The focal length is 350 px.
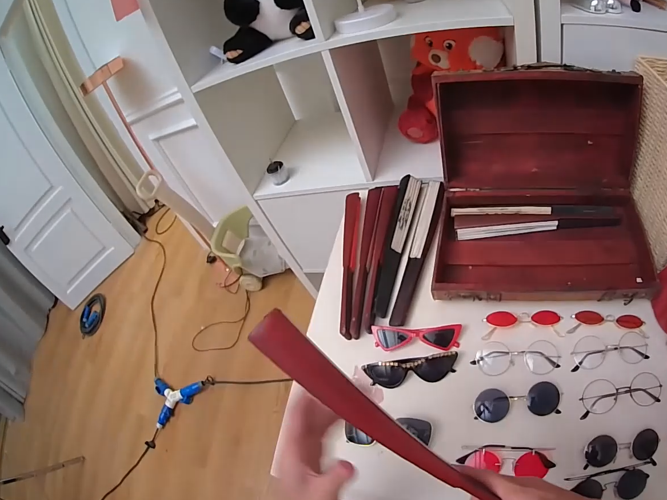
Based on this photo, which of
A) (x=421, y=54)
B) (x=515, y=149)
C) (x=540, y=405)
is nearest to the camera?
(x=540, y=405)

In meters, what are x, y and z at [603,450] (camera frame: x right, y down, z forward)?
(0.349, 0.294, 0.315)

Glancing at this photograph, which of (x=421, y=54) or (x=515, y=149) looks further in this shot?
(x=421, y=54)

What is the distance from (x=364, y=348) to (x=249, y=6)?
689 mm

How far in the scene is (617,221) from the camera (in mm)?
489

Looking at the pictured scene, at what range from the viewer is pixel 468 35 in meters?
0.575

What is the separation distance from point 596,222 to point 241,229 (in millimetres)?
1487

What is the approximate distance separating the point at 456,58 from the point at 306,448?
2.364 ft

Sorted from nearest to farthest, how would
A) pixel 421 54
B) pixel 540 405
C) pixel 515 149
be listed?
pixel 540 405, pixel 515 149, pixel 421 54

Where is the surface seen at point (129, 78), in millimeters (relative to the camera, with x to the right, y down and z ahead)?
(-906, -679, 1163)

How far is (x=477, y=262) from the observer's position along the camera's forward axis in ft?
1.850

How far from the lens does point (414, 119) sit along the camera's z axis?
77.0 cm

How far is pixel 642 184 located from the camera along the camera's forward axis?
449 millimetres

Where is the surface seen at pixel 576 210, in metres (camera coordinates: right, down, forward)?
(0.443, -0.069, 0.527)

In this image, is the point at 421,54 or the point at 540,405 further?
the point at 421,54

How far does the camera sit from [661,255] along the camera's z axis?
0.399m

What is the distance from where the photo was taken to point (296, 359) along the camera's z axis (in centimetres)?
22.8

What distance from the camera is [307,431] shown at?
0.861 feet

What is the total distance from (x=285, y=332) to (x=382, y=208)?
0.501 m

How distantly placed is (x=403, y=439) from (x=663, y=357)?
44.8 cm

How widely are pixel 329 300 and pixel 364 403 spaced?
0.406m

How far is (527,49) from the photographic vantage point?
45.6 cm
